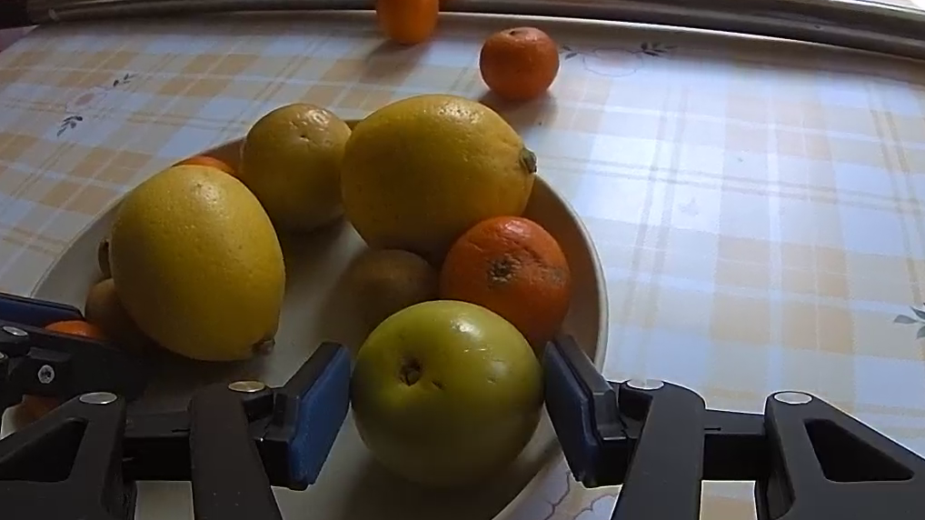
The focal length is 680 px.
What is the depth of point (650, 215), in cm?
25.0
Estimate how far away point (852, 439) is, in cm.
7.3
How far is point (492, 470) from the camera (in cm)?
13.6
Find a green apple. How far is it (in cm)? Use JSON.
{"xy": [446, 389], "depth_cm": 13.2}
